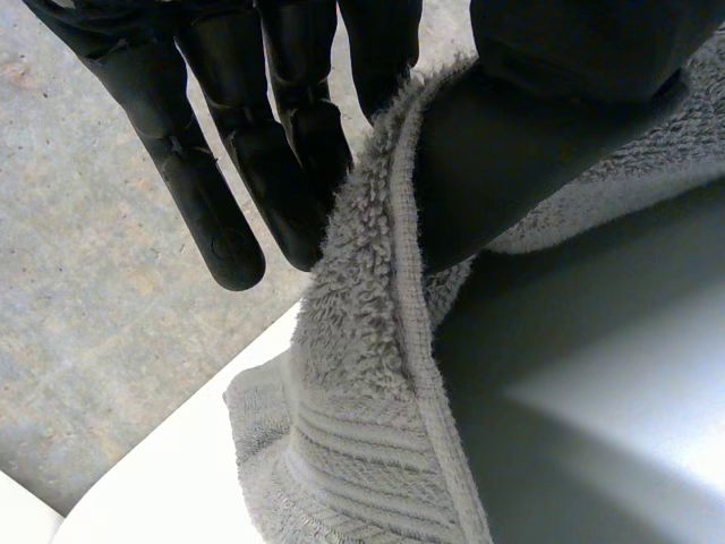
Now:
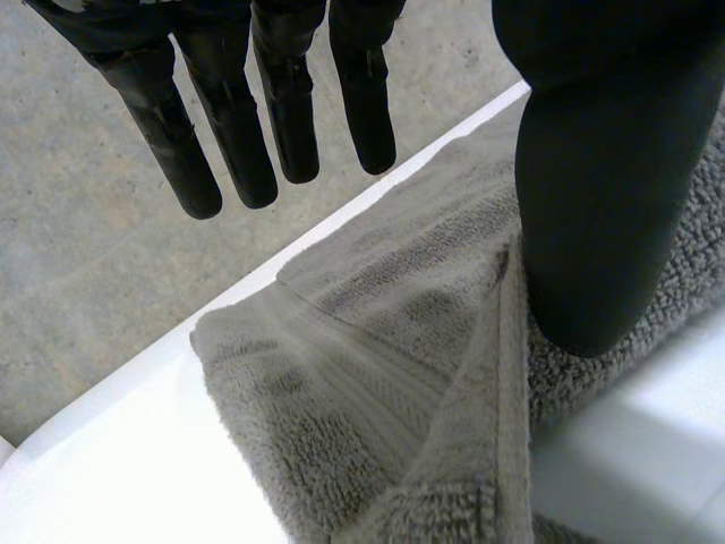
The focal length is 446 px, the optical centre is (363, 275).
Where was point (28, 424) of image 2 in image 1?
[74, 492]
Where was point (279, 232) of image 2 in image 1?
[298, 281]
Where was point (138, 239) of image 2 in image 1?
[165, 302]
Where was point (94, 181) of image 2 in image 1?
[120, 252]
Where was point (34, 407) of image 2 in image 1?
[78, 475]
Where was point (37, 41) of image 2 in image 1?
[60, 129]
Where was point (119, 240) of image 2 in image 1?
[147, 306]
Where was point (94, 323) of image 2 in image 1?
[129, 387]
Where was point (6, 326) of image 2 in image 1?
[47, 399]
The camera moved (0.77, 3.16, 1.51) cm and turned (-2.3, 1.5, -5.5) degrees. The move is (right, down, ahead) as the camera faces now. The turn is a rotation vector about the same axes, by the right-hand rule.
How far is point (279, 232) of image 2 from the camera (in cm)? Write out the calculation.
Match in image 1: (298, 281)
Lens distortion: small
Without the rotation = (298, 281) rotated by (2.3, -1.5, 5.5) degrees = (287, 256)
Shift in y = 256 - 232 = 24 px
Pixels from centre = 256 - 275 = -19 px
Depth = (focal length * move down - pixels from centre * move ahead) / shift = (446 * 3.16 - (-19) * 1.51) / 24 = (1409.36 - (-28.69)) / 24 = 1438.05 / 24 = 59.9 cm
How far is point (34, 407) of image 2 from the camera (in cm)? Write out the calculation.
Match in image 1: (78, 475)
Lens distortion: small
Without the rotation = (78, 475) rotated by (2.3, -1.5, 5.5) degrees = (49, 429)
Shift in y = 429 - 407 = 22 px
Pixels from centre = 429 - 275 = 154 px
Depth = (focal length * move down - pixels from centre * move ahead) / shift = (446 * 3.16 - 154 * 1.51) / 22 = (1409.36 - 232.54) / 22 = 1176.82 / 22 = 53.5 cm
